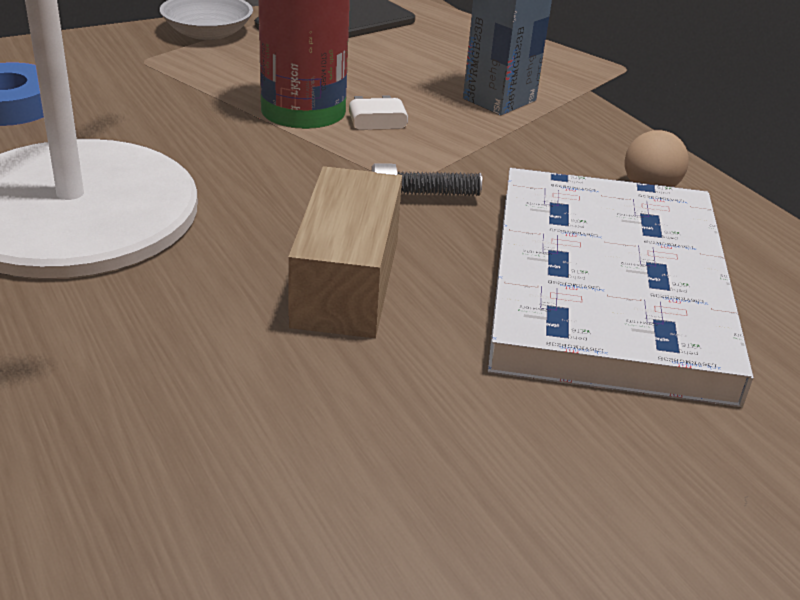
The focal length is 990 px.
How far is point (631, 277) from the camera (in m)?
0.561
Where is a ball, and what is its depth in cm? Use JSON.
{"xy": [656, 159], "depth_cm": 65.9}
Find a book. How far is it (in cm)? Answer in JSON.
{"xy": [616, 290], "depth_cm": 55.0}
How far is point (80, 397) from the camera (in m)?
0.482
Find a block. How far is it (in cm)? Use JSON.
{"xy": [344, 253], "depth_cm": 51.6}
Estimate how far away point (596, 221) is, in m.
0.610
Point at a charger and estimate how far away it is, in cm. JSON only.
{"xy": [377, 113], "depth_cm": 73.3}
